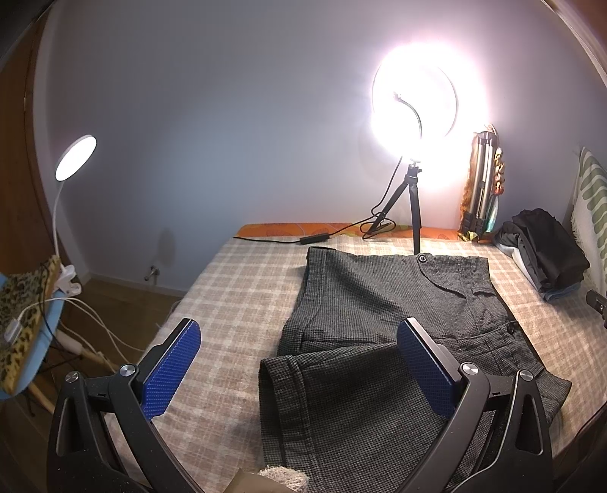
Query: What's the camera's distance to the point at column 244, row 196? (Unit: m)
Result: Around 0.657 meters.
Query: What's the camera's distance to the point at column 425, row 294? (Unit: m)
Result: Around 0.346 meters.
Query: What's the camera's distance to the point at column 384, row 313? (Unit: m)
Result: Around 0.320 meters.
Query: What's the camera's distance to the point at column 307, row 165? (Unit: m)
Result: Around 0.578 meters.
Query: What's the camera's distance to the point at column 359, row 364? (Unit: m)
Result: Around 0.231 meters.
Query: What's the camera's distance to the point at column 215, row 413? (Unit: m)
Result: Around 0.229 meters.
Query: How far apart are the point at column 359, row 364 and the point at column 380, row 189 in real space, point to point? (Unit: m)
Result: Around 0.469 meters.
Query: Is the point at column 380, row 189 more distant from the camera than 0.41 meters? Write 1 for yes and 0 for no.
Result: 1
